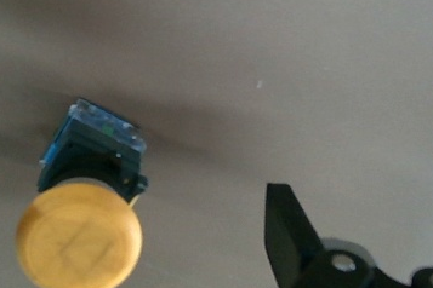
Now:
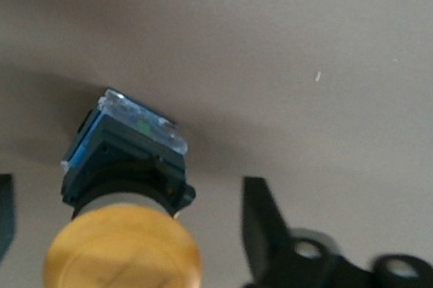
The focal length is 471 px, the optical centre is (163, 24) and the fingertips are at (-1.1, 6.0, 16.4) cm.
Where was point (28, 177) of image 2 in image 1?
[13, 174]
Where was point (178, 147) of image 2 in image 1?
[138, 146]
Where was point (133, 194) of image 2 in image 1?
[89, 178]
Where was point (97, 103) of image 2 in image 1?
[68, 110]
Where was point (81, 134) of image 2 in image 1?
[56, 136]
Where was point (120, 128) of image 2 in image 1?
[86, 130]
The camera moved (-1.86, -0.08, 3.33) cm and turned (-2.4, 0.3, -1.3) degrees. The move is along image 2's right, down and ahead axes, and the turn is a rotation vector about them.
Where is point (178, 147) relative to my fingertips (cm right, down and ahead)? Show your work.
Match in image 1: (138, 146)
Lens distortion: small
Corrected for the turn = (138, 146) rotated by (2.4, -0.3, 1.3) degrees = (133, 125)
Parallax in x = 133 − 178 = -45 px
Pixels from centre = 133 − 163 = -30 px
Depth = (focal length × move right − pixels from centre × move ahead) ÷ parallax = (471 × (-1.86) − (-30) × 3.33) ÷ (-45) = (-876.06 − (-99.9)) ÷ (-45) = -776.16 ÷ (-45) = 17.2 cm
Right of the camera = (x − centre x) × depth ÷ focal length = (178 − 163) × 17.2 ÷ 471 = 0.5 cm
Down from the camera = (y − centre y) × depth ÷ focal length = (147 − 24) × 17.2 ÷ 471 = 4.5 cm
Offset = (right, down, depth) − fingertips = (0.5, 4.5, 17.2) − (-1.1, 6.0, 16.4) = (1.6, -1.5, 0.8) cm
Would the fingertips close on that exact spot? maybe
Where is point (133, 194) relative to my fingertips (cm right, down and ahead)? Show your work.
Match in image 1: (89, 178)
Lens distortion: small
Corrected for the turn = (89, 178) rotated by (2.4, -0.3, 1.3) degrees = (84, 155)
Parallax in x = 84 − 133 = -49 px
Pixels from centre = 84 − 163 = -79 px
Depth = (focal length × move right − pixels from centre × move ahead) ÷ parallax = (471 × (-1.86) − (-79) × 3.33) ÷ (-49) = (-876.06 − (-263.07)) ÷ (-49) = -612.99 ÷ (-49) = 12.5 cm
Right of the camera = (x − centre x) × depth ÷ focal length = (133 − 163) × 12.5 ÷ 471 = -0.8 cm
Down from the camera = (y − centre y) × depth ÷ focal length = (194 − 24) × 12.5 ÷ 471 = 4.5 cm
Offset = (right, down, depth) − fingertips = (-0.8, 4.5, 12.5) − (-1.1, 6.0, 16.4) = (0.3, -1.5, -3.9) cm
Would the fingertips close on that exact spot? no
